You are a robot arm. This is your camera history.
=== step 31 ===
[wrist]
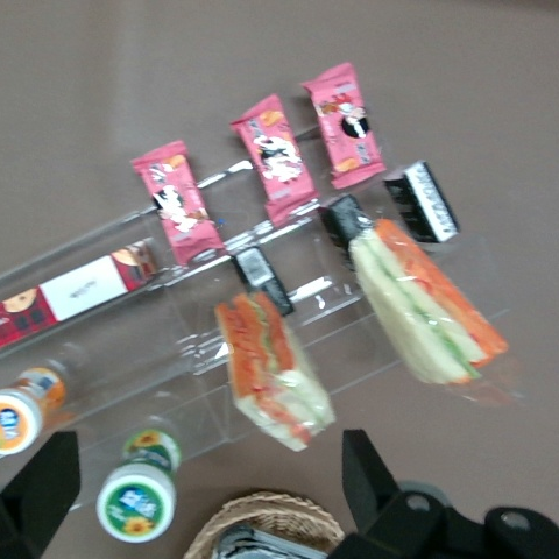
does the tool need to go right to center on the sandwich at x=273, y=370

Yes.

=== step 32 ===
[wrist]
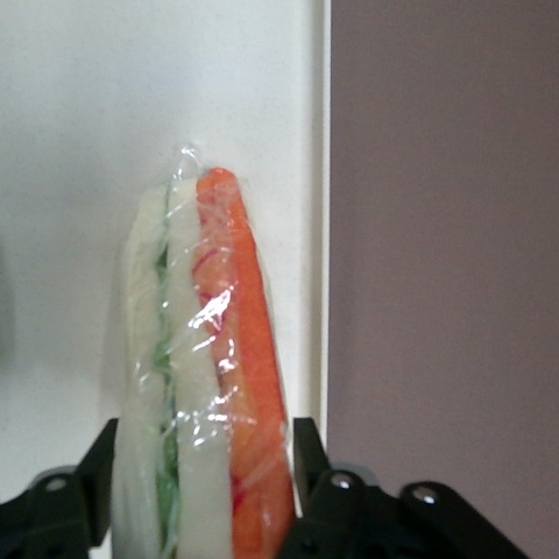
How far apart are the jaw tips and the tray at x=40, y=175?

Estimated at 5.0in.

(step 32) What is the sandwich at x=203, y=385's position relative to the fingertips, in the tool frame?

To get to the sandwich at x=203, y=385: 0.1in left, 1.0in up and 0.8in back.

